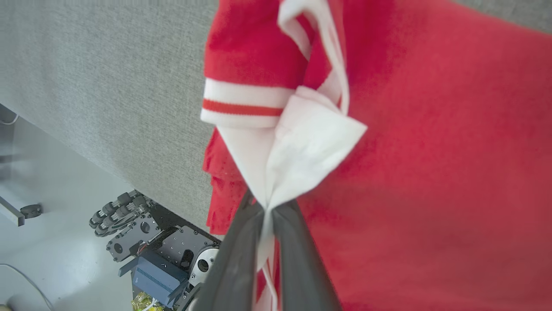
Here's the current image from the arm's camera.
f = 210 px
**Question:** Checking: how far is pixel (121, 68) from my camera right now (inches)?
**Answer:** 5.5 in

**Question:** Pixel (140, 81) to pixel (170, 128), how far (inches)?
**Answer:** 1.4 in

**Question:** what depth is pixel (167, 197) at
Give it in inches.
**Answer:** 6.6 in

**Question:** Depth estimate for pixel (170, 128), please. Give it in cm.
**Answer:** 13.8 cm

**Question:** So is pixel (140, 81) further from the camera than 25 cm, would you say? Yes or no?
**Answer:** no

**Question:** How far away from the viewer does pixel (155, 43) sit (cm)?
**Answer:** 12.4 cm

